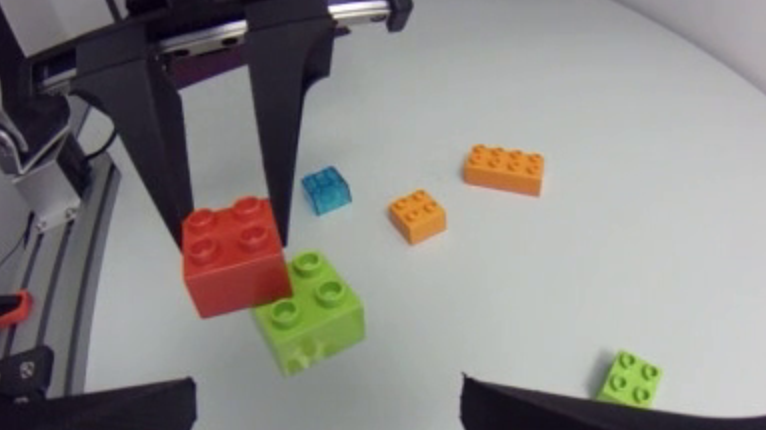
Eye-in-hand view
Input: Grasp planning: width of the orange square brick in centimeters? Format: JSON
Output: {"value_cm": 3.8}
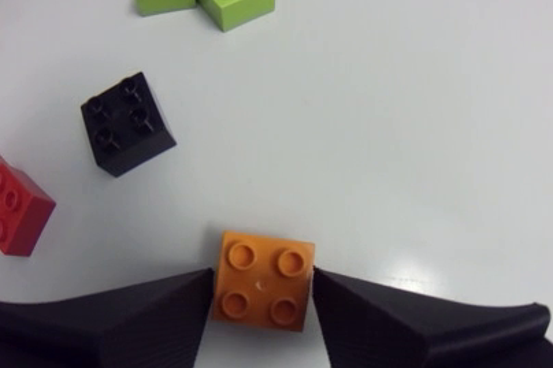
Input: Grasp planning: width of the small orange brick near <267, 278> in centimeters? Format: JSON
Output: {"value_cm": 3.1}
